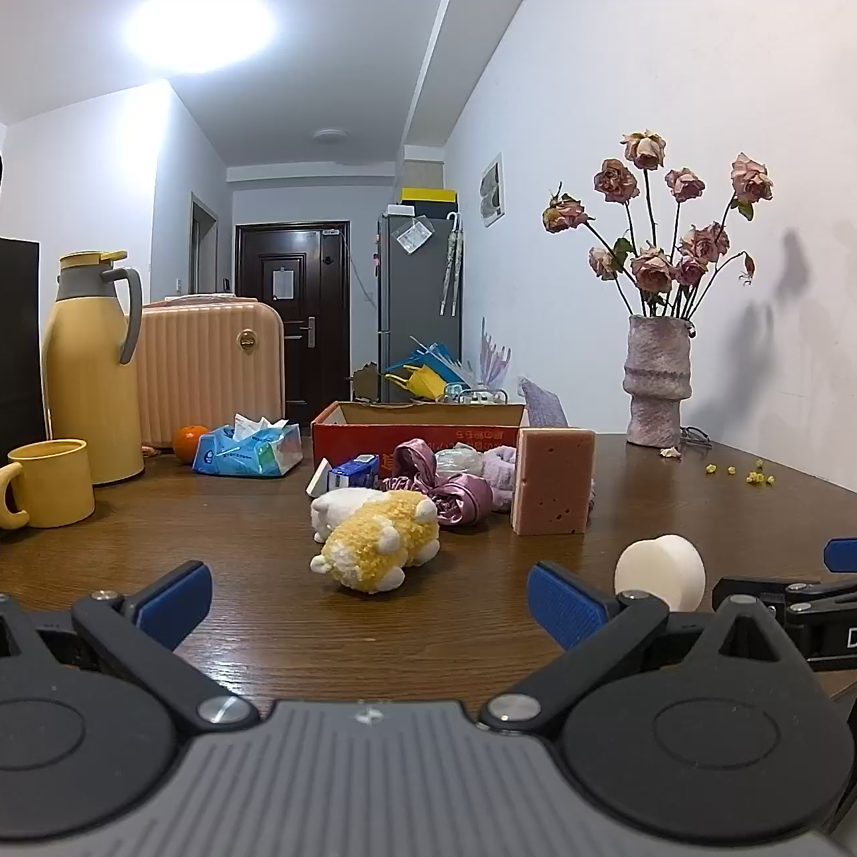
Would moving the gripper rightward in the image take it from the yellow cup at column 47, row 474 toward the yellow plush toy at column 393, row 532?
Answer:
Yes.
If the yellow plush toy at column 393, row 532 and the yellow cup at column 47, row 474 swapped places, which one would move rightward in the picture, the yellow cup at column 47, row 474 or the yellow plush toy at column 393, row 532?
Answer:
The yellow cup.
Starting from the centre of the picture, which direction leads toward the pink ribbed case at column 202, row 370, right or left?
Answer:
Left.
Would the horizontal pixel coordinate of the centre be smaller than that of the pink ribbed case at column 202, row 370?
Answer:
No.
